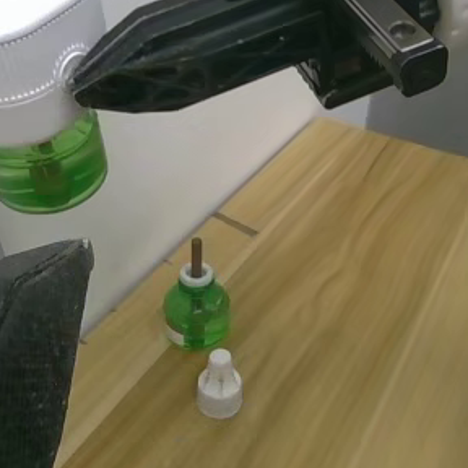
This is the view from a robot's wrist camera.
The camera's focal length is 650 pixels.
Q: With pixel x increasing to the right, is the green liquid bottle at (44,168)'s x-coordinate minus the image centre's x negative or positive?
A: negative
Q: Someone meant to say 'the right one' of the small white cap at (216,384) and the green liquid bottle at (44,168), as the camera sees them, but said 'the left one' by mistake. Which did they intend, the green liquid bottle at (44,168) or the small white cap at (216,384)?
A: the small white cap
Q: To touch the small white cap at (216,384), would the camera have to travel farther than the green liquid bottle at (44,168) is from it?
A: yes
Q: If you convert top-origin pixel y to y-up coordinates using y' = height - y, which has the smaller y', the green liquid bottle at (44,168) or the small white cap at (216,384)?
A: the small white cap
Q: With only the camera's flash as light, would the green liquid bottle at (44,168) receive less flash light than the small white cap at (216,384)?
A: no
